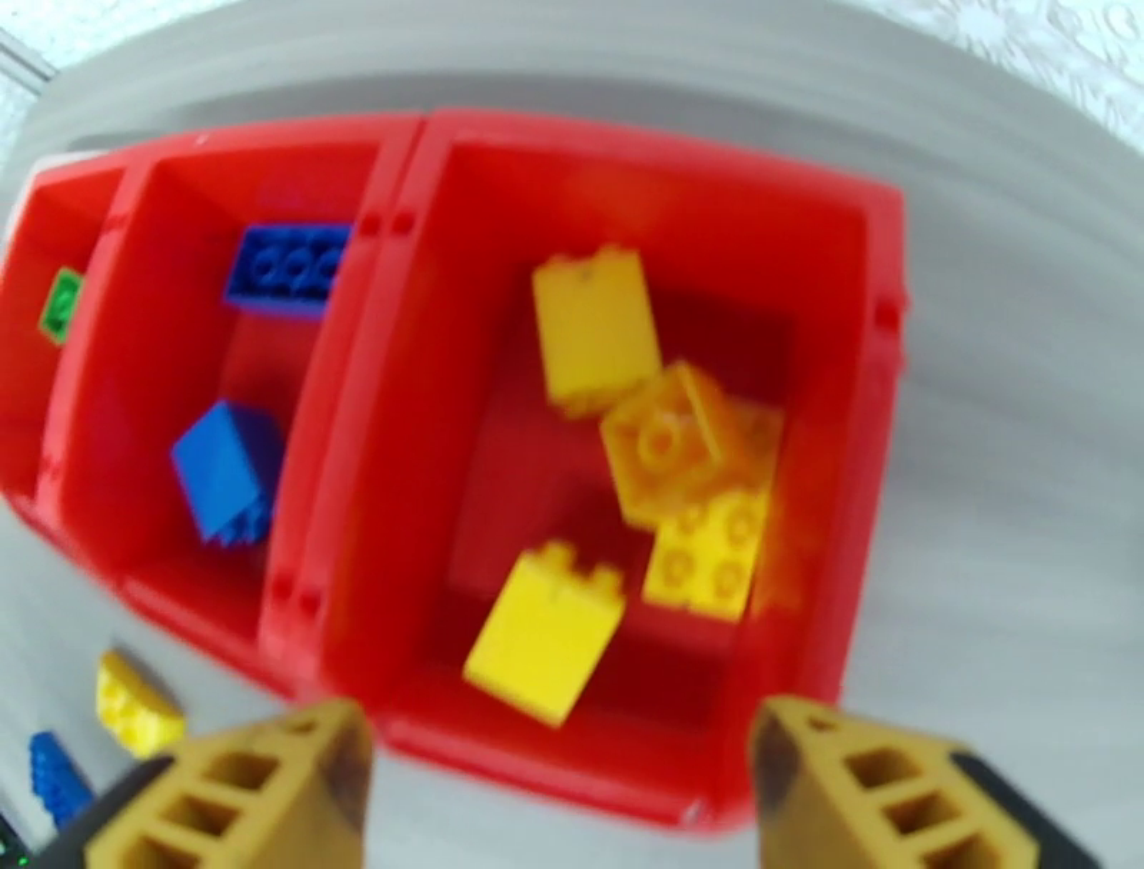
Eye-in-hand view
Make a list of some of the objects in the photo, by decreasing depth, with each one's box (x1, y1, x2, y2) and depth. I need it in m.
1. blue toy brick: [225, 224, 350, 316]; 0.199 m
2. yellow toy brick: [96, 650, 186, 759]; 0.197 m
3. blue toy brick: [172, 400, 285, 547]; 0.180 m
4. red plastic bin: [36, 116, 422, 690]; 0.179 m
5. orange toy brick: [732, 399, 785, 487]; 0.177 m
6. yellow toy brick: [642, 400, 784, 620]; 0.174 m
7. yellow toy brick: [532, 247, 662, 417]; 0.165 m
8. red plastic bin: [290, 111, 907, 829]; 0.164 m
9. yellow toy brick: [601, 362, 764, 530]; 0.160 m
10. yellow toy brick: [463, 542, 625, 728]; 0.157 m

